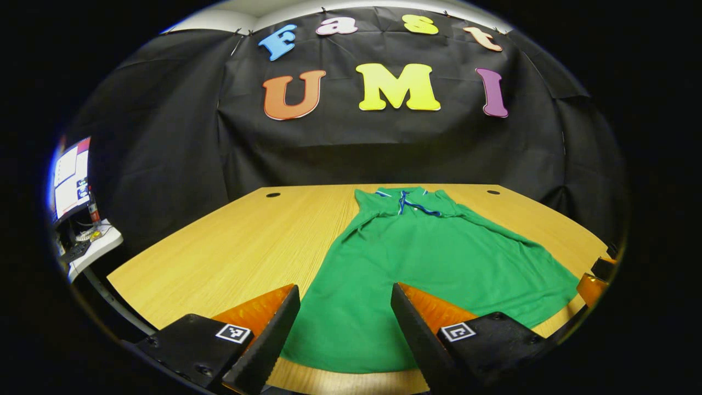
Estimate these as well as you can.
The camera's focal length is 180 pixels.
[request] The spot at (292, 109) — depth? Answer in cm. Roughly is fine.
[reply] About 62 centimetres.
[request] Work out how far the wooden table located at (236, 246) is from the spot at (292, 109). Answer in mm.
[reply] Best guess: 633 millimetres.
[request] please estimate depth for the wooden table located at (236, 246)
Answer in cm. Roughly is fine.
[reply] Its depth is about 28 centimetres.
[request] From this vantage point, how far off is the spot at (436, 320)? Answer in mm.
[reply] Roughly 76 millimetres from the viewpoint.
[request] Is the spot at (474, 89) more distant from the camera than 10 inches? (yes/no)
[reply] Yes
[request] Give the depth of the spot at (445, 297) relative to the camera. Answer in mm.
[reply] Approximately 160 millimetres.
